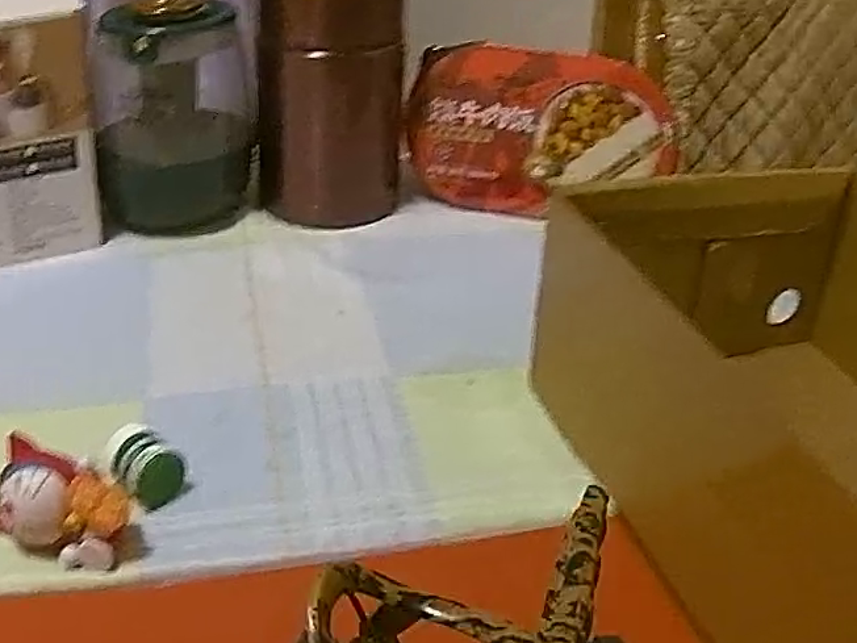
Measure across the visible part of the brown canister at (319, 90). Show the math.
Actual span ≈ 10.5 cm
Edges: (259, 90), (402, 90)
Span in the image = 402 - 259 = 143 px
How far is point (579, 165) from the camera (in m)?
0.73
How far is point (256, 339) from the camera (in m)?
0.60
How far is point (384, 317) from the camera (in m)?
0.63
